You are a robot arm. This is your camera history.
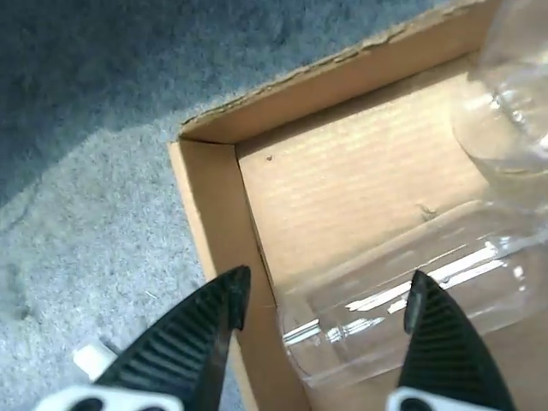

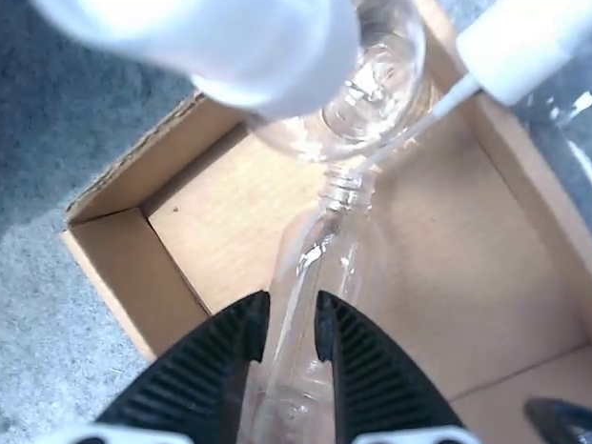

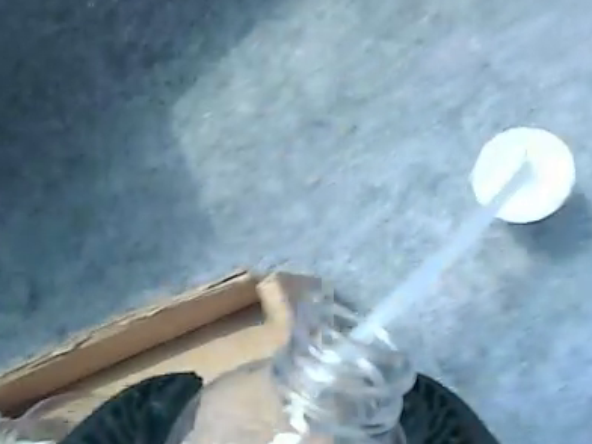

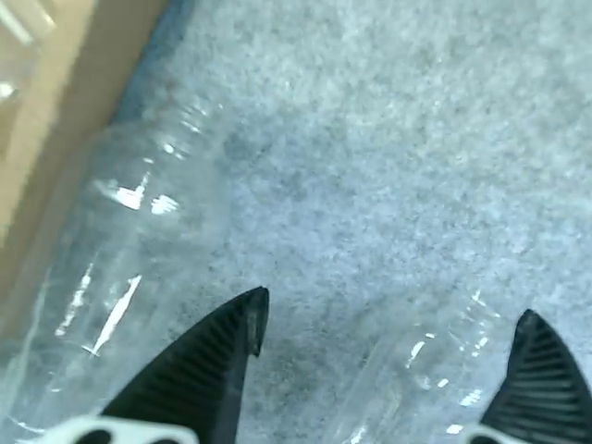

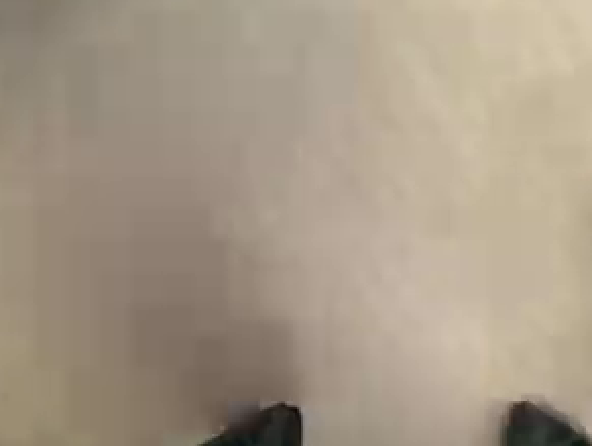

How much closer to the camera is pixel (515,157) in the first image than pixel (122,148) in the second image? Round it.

6 centimeters

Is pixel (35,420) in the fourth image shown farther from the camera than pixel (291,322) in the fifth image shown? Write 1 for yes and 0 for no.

1

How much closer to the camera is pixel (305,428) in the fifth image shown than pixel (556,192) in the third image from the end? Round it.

5 centimeters

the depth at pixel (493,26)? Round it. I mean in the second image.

10 centimeters

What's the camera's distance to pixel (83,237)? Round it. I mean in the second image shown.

17 centimeters

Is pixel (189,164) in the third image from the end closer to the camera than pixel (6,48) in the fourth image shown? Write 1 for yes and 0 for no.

0

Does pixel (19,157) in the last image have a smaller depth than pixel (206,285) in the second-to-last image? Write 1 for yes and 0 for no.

1

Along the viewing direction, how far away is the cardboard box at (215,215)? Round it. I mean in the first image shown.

16 centimeters

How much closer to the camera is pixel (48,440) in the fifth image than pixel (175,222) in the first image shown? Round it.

7 centimeters

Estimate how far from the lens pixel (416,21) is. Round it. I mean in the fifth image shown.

11 centimeters

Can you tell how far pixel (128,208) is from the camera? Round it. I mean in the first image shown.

21 centimeters

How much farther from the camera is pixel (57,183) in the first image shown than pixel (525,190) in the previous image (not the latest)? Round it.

10 centimeters

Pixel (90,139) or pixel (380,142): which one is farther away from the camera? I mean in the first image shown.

pixel (90,139)

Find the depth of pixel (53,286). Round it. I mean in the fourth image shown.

14 centimeters

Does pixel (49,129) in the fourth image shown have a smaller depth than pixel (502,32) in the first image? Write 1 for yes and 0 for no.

1

